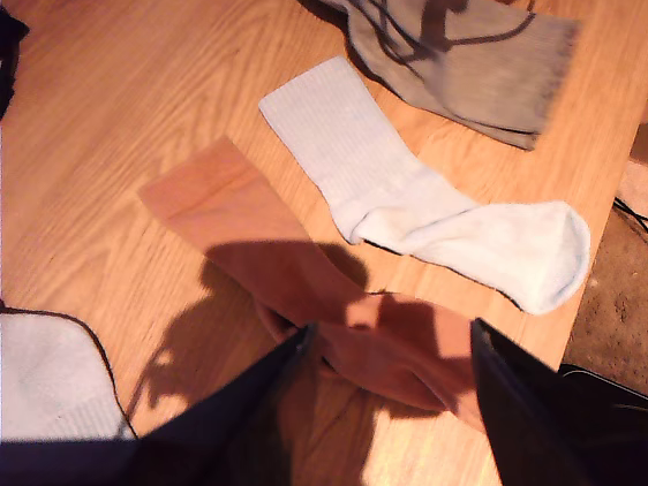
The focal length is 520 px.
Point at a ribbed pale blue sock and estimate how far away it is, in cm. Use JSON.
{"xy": [404, 200], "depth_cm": 33.7}
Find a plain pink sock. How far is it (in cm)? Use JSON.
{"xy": [266, 253], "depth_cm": 30.1}
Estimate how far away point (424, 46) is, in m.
0.364
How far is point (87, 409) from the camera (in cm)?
28.8
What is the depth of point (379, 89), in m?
0.373
